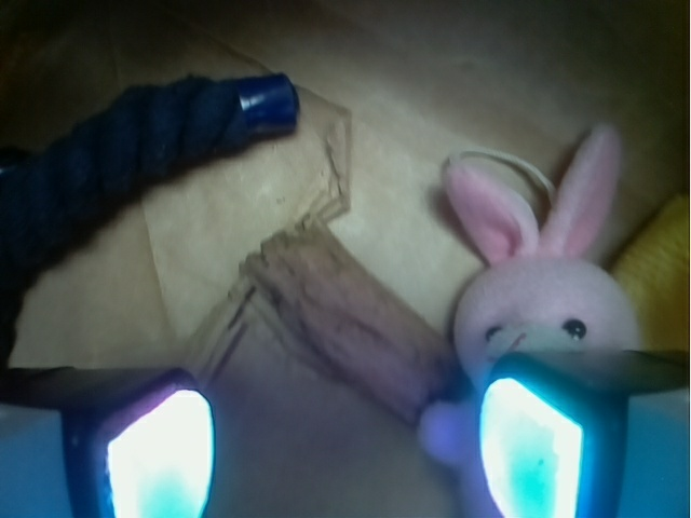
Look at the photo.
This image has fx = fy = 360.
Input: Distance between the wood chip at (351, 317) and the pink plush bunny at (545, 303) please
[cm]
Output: 4.2
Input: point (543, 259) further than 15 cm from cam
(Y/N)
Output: N.
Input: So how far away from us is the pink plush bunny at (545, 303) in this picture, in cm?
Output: 7.3
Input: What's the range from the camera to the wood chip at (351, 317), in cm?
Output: 8.5
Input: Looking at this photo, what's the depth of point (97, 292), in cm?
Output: 9.1
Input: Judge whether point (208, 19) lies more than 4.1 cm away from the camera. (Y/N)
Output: Y.
